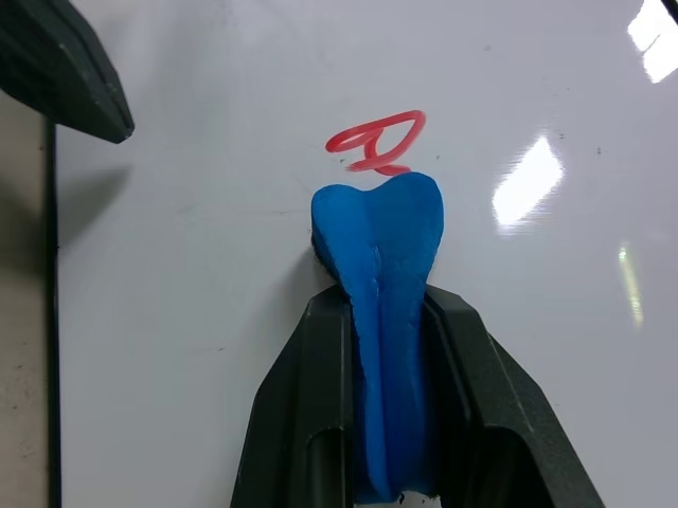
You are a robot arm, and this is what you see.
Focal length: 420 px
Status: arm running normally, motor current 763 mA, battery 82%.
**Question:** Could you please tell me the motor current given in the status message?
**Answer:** 763 mA

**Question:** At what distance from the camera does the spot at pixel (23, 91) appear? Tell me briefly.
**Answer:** About 10.9 cm.

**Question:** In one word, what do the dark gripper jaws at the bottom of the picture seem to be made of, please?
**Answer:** Plastic

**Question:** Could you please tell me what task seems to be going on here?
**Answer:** The gripper seems to be wiping a red marker scribble off a whiteboard with a blue eraser.

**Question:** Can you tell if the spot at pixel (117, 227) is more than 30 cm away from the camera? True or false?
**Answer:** false

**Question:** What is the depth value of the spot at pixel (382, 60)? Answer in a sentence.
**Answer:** It's 14.5 cm away.

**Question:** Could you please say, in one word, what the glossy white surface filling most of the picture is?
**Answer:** Whiteboard

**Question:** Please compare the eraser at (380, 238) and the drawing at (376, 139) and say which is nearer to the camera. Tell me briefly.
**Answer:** Looks like the eraser.

